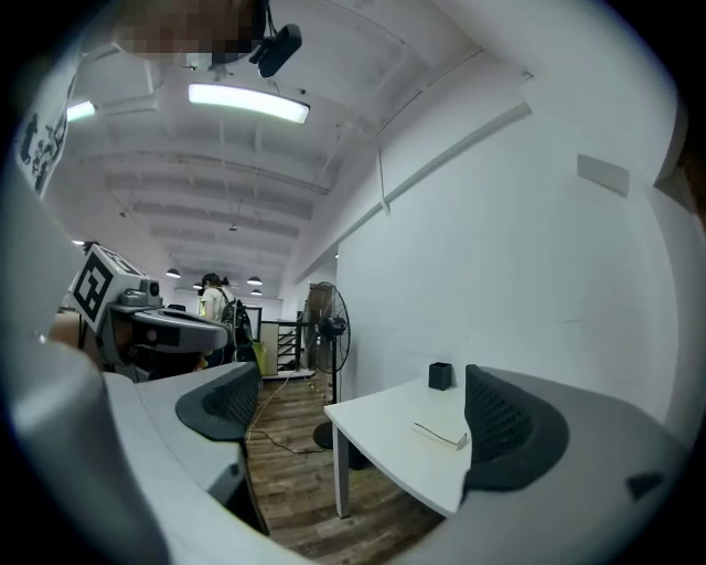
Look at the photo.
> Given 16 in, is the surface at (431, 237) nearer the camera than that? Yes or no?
No.
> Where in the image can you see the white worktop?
(381, 425)
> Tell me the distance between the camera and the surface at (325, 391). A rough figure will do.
92 in.
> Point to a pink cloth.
I don't see a pink cloth.
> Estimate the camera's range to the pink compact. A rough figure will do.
I can't answer that: there isn't a pink compact in the photo.
